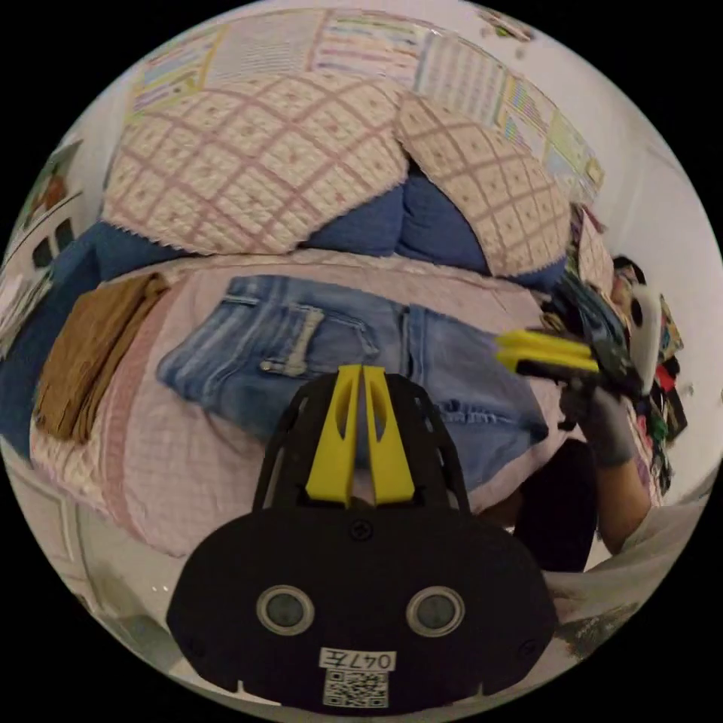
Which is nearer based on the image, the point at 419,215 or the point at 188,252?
the point at 188,252

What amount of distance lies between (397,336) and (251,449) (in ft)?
1.196

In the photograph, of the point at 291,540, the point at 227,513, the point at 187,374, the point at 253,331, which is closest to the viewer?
the point at 291,540

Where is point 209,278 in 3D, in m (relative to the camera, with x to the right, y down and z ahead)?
(-0.455, -0.261, 0.497)

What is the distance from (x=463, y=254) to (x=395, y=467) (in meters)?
0.998

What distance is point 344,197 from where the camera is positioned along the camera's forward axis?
563mm

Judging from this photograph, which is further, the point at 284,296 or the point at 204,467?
the point at 284,296

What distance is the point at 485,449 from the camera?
1.160 ft

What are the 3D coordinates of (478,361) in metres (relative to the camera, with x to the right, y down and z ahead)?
(0.295, -0.012, 0.494)

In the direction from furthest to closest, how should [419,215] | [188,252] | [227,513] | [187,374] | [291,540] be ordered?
[419,215]
[188,252]
[187,374]
[227,513]
[291,540]

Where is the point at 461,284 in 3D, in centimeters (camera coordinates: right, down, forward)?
(39.7, -33.1, 76.4)

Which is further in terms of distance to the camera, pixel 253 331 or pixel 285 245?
pixel 285 245

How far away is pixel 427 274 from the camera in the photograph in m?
0.756

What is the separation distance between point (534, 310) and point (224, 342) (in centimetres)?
126.3

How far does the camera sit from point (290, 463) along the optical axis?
0.225ft

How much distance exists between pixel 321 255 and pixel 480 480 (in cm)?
79.1

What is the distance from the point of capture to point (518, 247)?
30.59 inches

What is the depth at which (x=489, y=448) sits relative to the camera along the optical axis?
1.168 ft

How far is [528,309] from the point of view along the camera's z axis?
0.830 metres

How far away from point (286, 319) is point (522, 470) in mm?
664

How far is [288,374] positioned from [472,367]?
1.370 feet

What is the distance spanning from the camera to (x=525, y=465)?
0.406m

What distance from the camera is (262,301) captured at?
43.9cm
